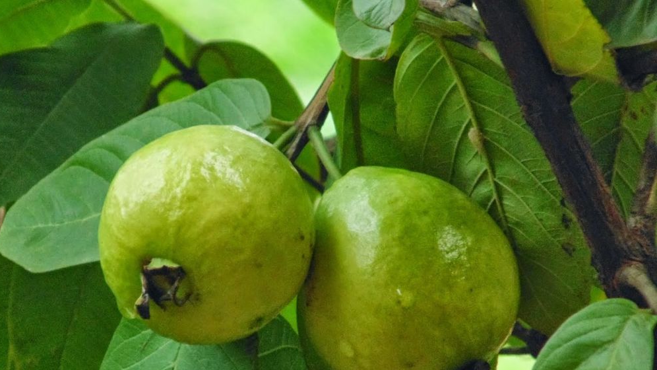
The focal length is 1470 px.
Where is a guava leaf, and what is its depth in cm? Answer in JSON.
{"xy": [494, 170], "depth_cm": 43.7}
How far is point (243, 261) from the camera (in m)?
0.385
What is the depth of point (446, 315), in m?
0.389
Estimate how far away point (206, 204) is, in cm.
38.5
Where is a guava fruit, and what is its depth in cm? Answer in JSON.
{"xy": [407, 286], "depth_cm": 38.9}
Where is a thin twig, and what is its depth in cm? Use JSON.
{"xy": [311, 115], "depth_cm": 45.1}
